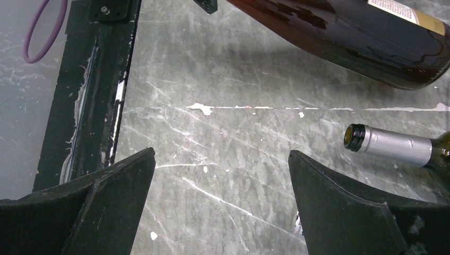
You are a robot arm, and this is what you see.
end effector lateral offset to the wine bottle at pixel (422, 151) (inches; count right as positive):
7
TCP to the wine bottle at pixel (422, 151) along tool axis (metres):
0.04
